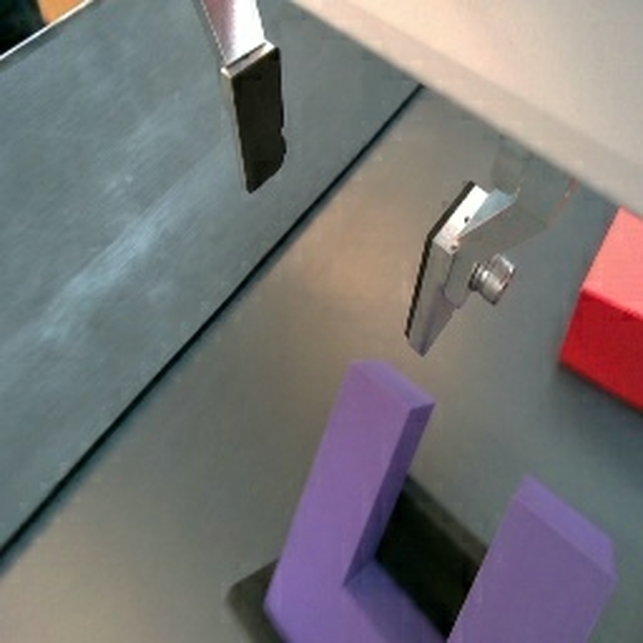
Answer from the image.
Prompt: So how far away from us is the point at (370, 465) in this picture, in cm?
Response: 15.6 cm

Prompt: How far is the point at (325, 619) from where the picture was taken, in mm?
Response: 164 mm

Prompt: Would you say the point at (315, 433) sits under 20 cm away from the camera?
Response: no

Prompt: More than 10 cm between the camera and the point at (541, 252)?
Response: yes

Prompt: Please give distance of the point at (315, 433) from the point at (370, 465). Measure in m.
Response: 0.103 m

